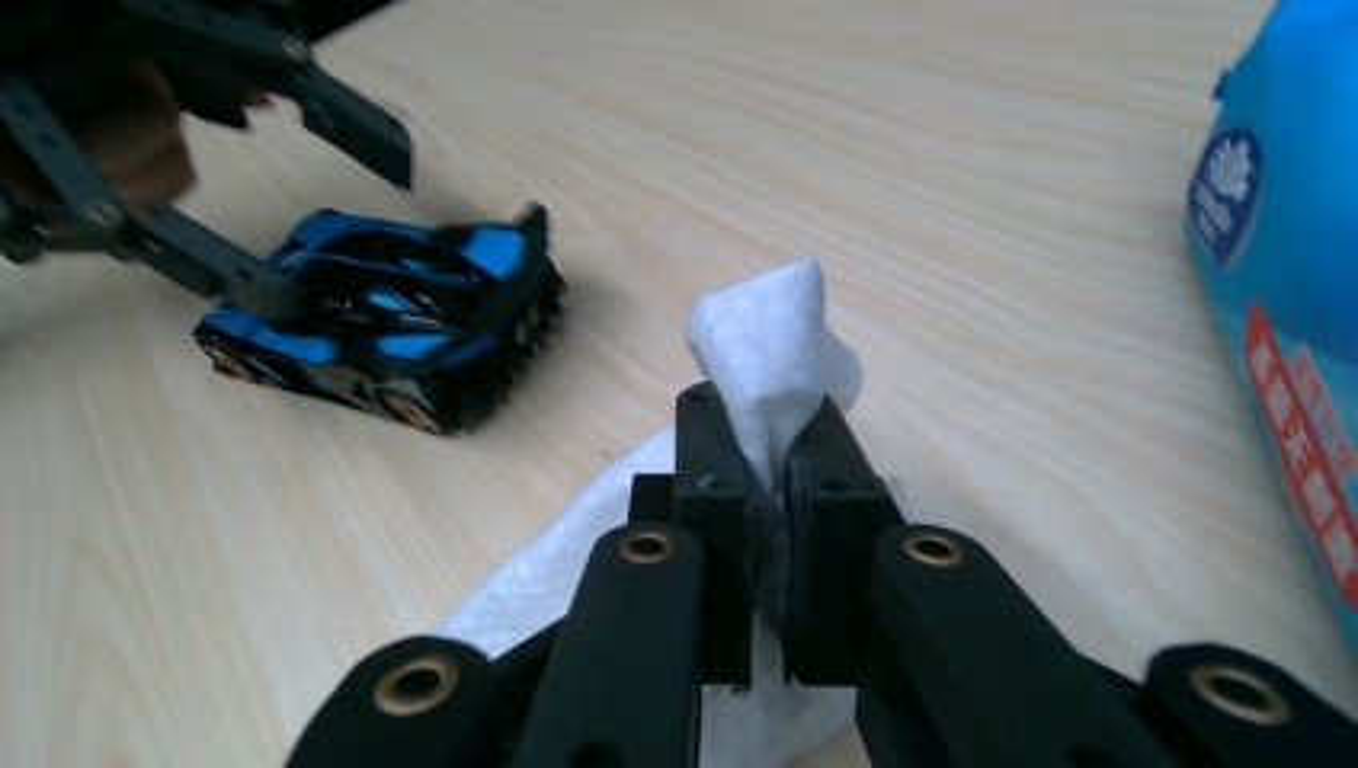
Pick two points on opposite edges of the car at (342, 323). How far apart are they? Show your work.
Actual size: about 12.1 cm
Endpoints: (196, 328), (555, 317)
Apparent size = sqrt((555 - 196)^2 + (328 - 317)^2) = 359 px
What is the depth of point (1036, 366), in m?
0.170
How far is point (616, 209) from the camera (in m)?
0.260
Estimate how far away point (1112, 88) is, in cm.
23.3
